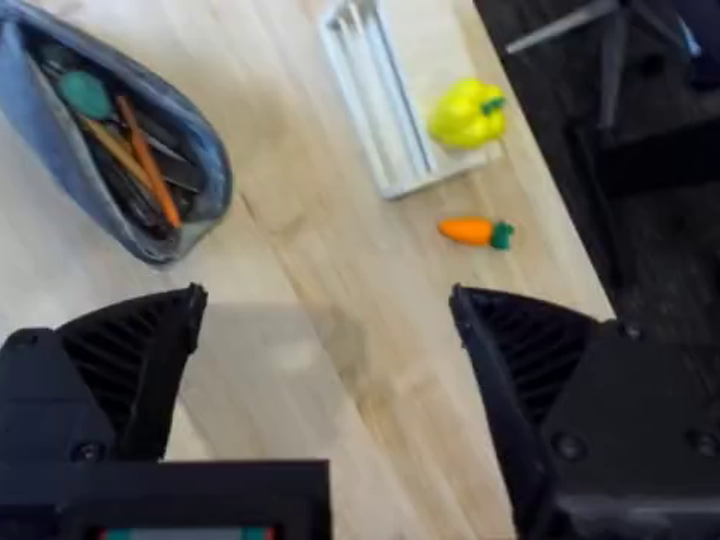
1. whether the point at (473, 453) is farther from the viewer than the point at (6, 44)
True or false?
true
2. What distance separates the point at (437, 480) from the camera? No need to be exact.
0.57m
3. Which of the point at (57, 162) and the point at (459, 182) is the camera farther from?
the point at (459, 182)
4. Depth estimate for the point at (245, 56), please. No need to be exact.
0.50m
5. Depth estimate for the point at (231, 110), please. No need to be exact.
0.50m
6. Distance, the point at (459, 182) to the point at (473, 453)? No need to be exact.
0.28m
